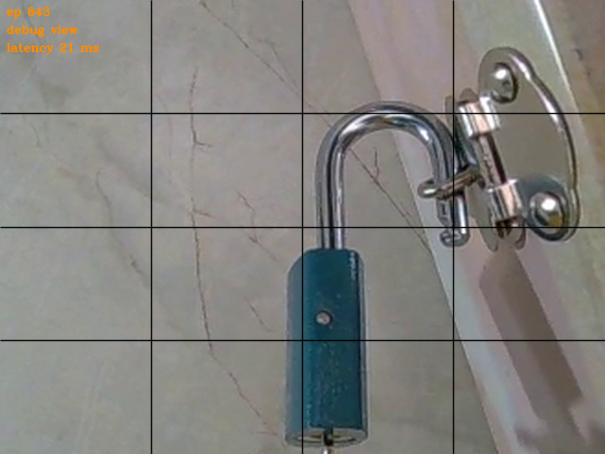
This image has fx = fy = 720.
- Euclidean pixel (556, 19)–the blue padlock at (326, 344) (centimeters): 5
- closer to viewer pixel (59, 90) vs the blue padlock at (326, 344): blue padlock at (326, 344)
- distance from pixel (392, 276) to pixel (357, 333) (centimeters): 7
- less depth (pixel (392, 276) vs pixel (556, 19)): pixel (556, 19)
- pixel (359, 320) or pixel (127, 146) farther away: pixel (127, 146)
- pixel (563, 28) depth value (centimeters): 7
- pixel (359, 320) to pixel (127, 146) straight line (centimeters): 8
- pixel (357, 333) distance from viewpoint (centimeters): 9
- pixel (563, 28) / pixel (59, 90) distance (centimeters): 11
